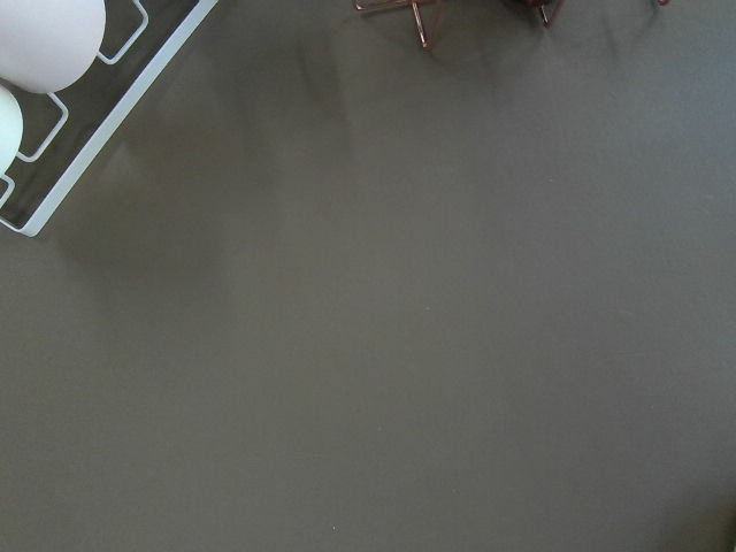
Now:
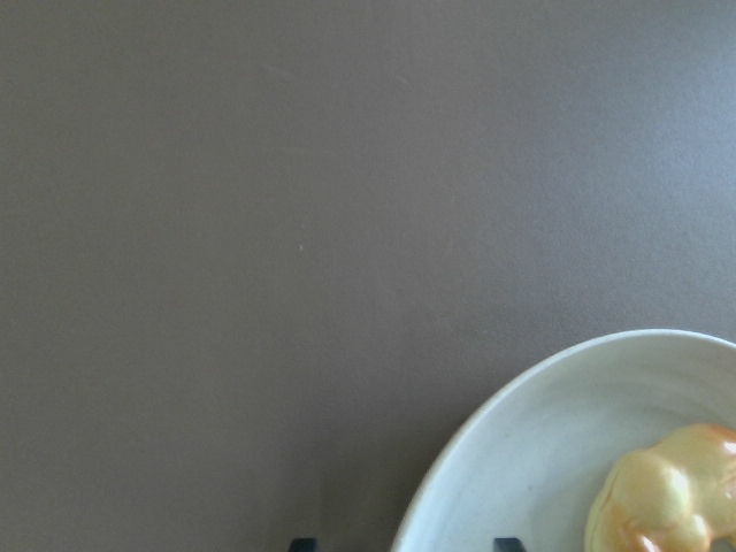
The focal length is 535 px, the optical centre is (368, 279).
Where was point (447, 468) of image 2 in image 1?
out of view
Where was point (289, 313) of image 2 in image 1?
[649, 442]
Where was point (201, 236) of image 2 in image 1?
[601, 406]
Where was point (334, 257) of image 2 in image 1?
[668, 410]
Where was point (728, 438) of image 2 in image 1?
out of view
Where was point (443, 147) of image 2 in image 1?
[718, 342]
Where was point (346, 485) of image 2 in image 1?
[691, 531]
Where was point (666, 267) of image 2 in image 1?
out of view
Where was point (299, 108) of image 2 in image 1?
[638, 333]
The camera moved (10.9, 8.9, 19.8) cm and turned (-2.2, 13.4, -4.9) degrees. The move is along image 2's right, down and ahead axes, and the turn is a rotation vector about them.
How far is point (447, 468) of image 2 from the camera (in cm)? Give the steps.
Same point in image 1: out of view, so can't triangulate
Estimated depth ≈ 16.3 cm
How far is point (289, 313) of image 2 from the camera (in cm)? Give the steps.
Same point in image 1: (649, 442)
Lens distortion: small
With the camera's turn undone = (649, 442) rotated by (2.2, -13.4, 4.9) degrees = (490, 423)
Disparity in x = 490 - 289 = 201 px
Pixels from centre = 490 - 368 = 122 px
Depth = (focal length × move right - pixels from centre × move ahead) / disparity = (535 × 10.9 - 122 × 19.8) / 201 = (5831.5 - 2415.6) / 201 = 3415.9 / 201 = 17.0 cm
